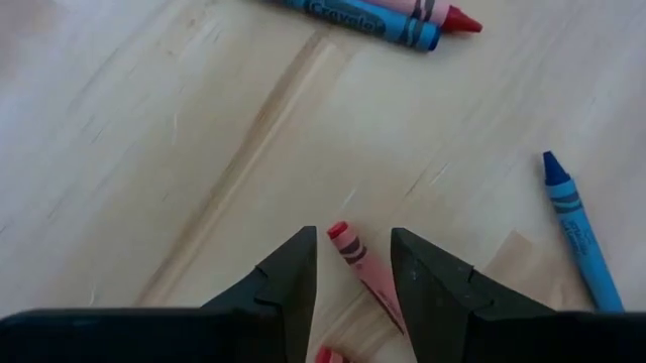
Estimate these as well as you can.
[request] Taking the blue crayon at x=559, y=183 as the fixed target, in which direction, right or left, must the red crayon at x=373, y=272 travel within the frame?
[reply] right
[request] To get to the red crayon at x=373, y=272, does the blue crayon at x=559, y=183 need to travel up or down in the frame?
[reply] down
